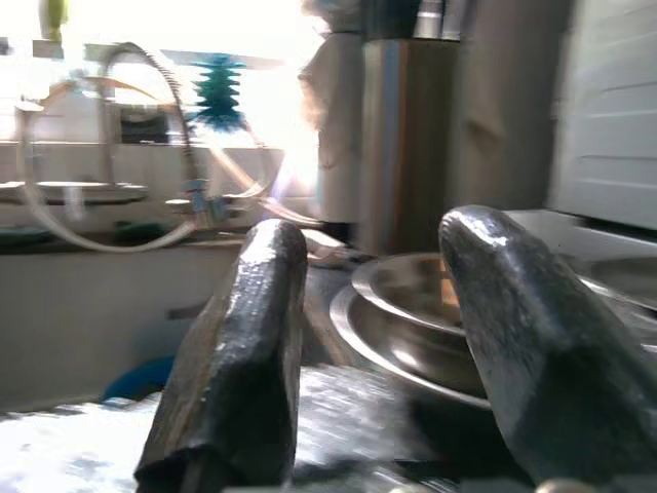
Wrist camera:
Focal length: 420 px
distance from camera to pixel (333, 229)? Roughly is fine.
~56cm

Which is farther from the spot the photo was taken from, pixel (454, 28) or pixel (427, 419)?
pixel (454, 28)

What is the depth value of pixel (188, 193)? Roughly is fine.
~42cm

